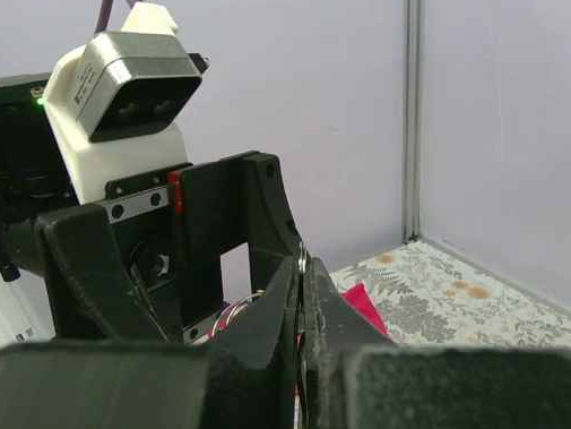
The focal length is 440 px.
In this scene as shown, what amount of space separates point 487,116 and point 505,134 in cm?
5.1

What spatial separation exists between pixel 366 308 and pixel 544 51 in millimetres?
517

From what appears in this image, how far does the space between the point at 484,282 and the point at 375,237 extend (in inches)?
11.17

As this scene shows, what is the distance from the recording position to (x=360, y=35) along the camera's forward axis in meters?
0.868

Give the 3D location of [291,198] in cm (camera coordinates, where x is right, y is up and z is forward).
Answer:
(1.3, 3.3, 91.8)

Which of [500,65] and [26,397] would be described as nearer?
[26,397]

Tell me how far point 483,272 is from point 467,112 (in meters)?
0.322

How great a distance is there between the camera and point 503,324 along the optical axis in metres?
0.729

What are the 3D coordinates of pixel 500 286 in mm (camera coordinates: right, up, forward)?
(413, -139, 830)

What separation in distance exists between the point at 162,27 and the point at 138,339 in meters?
0.126

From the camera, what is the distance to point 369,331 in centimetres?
8.5

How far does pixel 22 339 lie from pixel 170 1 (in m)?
0.528

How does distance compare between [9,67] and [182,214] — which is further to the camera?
[9,67]

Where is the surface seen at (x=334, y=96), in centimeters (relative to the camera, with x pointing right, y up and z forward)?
(9.8, 23.7, 88.7)

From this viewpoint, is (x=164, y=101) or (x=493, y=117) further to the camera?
(x=493, y=117)

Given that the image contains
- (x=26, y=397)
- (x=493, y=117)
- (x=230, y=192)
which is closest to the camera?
(x=26, y=397)

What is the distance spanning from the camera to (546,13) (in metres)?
0.666

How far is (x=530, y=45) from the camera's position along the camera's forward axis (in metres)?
0.702

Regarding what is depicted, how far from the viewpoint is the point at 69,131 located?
18.8 cm

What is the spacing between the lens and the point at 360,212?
3.321 ft

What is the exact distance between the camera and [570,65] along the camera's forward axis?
2.144 ft

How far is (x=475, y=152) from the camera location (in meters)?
0.863

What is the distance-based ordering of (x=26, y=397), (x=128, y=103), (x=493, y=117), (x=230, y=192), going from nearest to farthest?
(x=26, y=397) < (x=128, y=103) < (x=230, y=192) < (x=493, y=117)
